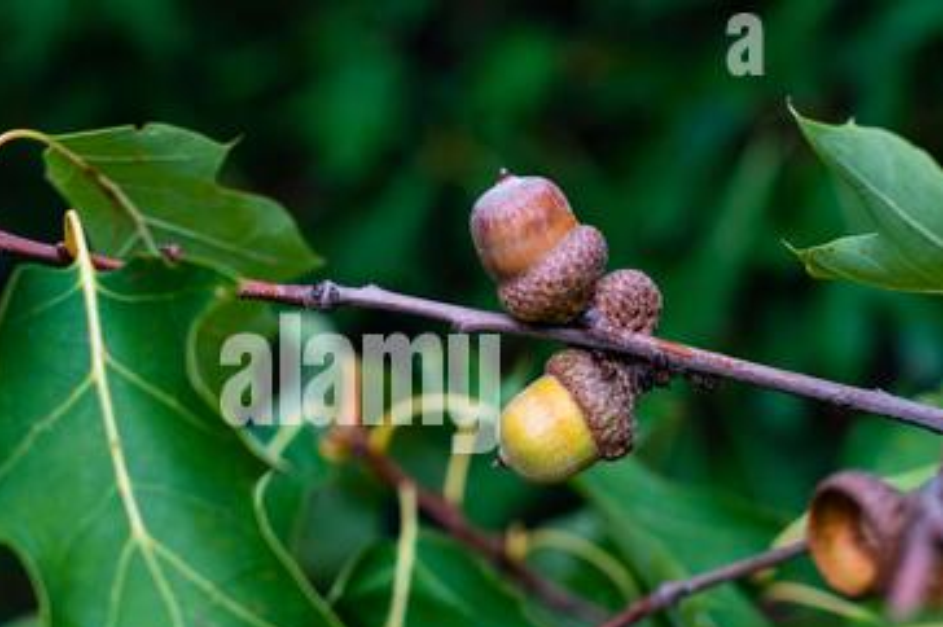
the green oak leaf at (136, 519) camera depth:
36 cm
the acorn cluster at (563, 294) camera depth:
35 cm
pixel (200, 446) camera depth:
36 cm
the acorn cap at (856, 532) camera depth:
31 cm
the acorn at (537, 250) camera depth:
35 cm
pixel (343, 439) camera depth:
46 cm
